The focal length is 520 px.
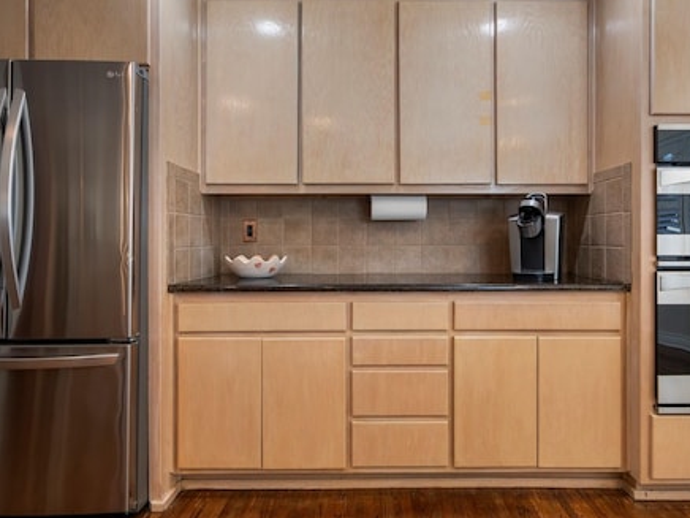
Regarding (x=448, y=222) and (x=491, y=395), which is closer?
(x=491, y=395)

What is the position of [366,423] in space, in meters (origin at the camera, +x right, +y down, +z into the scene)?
(0.10, 0.71, 2.28)

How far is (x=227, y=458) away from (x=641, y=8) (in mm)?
2582

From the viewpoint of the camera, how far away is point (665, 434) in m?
2.08

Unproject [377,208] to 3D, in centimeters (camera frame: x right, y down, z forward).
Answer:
(18, -27, 273)

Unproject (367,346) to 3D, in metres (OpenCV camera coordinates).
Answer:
(0.11, 0.38, 2.27)

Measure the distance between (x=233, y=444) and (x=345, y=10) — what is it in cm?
210

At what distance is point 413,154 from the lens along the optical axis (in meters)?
2.57

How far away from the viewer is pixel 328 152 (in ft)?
8.51

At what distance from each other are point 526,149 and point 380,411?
1449 mm

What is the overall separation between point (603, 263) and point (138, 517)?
232 cm

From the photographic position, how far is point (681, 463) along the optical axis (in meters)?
2.08

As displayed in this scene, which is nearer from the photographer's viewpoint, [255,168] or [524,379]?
[524,379]

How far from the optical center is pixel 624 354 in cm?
218

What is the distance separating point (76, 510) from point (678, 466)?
2.39m

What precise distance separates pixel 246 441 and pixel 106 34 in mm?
1792

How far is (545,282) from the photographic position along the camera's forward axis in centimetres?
233

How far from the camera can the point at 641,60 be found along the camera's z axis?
2.04m

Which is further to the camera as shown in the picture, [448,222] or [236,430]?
[448,222]

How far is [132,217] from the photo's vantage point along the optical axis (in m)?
2.07

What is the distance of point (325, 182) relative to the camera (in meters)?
2.62
